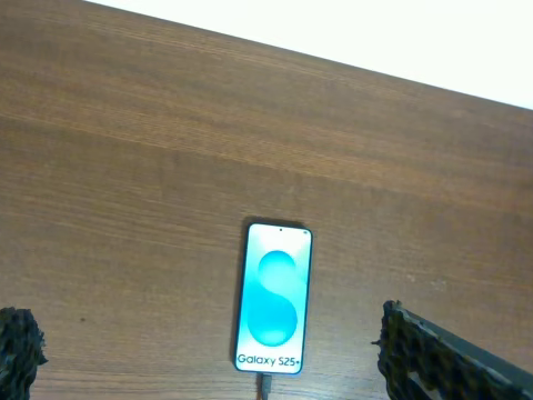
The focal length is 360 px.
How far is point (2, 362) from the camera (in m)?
0.08
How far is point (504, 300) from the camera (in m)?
0.46
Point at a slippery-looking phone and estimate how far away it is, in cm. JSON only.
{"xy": [277, 257], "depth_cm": 40.1}
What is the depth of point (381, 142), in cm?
45.0
